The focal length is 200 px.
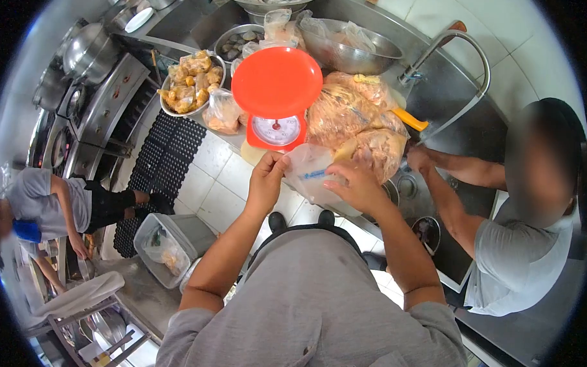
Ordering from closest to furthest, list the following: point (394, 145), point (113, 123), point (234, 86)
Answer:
point (234, 86), point (394, 145), point (113, 123)

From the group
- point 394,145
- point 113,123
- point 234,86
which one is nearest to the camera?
point 234,86

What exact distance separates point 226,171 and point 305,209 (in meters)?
0.61

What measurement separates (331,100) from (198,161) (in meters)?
1.26

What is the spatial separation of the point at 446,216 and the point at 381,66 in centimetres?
44.2

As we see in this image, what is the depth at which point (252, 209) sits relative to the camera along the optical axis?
1.116ft

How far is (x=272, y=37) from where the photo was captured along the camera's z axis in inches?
14.99

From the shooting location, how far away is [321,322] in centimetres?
17.8

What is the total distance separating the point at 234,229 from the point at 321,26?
0.53 meters

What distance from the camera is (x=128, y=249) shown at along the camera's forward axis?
1324 millimetres

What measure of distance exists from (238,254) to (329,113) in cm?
33.7

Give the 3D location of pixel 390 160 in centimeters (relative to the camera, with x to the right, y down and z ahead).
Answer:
(22.0, -5.3, 41.0)

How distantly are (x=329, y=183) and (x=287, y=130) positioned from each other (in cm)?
16.0

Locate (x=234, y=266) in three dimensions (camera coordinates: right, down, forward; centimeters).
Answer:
(-10.9, 15.4, 33.4)

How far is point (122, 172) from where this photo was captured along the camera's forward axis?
1321 millimetres

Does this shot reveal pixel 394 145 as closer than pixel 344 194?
No

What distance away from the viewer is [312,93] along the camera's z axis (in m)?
0.33

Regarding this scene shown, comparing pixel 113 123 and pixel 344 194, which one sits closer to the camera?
pixel 344 194

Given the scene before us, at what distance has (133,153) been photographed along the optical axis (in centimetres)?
133.5

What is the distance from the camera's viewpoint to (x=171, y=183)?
1344 mm

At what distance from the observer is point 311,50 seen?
0.42m

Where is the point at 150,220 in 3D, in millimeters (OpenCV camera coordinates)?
(-805, 206, 895)
